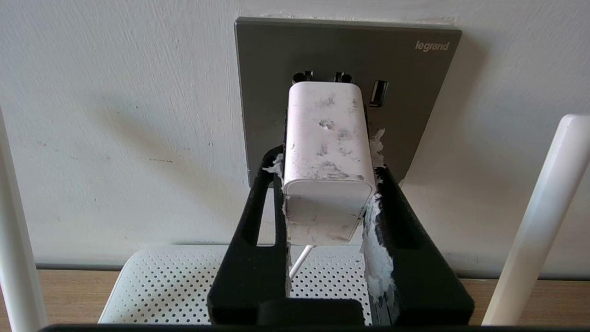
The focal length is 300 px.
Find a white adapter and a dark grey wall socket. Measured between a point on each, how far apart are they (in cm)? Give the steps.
White adapter: at (328, 187), depth ≈ 9.7 cm
Dark grey wall socket: at (394, 58), depth ≈ 12.1 cm
Gap across the image ≈ 5.9 cm
Depth gap = 12.1 - 9.7 = 2.4 cm
Total distance = √(gap across the image² + depth gap²) = √(5.9² + 2.4²) = 6.4 cm
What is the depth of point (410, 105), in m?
0.14
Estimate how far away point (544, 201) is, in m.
0.12
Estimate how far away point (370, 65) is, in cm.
12.3
